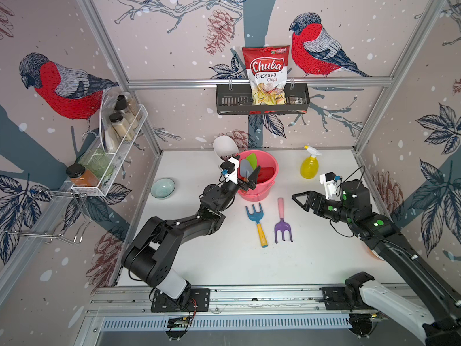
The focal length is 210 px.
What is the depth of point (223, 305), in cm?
73.8
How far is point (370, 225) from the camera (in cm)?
53.0
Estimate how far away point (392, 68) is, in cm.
92.8
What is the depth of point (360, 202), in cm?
55.1
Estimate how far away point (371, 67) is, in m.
0.92
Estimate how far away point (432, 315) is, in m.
0.43
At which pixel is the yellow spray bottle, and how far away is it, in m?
(309, 167), 1.113 m
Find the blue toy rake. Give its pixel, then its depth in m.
(257, 217), 0.936 m
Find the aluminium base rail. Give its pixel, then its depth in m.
(104, 301), 0.762 m
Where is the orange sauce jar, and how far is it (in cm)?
(86, 178), 62.3 cm
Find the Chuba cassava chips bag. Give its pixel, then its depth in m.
(267, 67), 0.817 m
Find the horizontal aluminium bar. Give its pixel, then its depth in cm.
(215, 84), 92.8 cm
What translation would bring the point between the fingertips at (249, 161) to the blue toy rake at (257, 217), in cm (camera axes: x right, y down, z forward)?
3.8, 24.6, 15.8
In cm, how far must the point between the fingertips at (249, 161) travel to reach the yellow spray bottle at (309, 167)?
46.5
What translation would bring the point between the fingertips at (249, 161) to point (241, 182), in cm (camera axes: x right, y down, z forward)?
-2.7, 7.4, -6.1
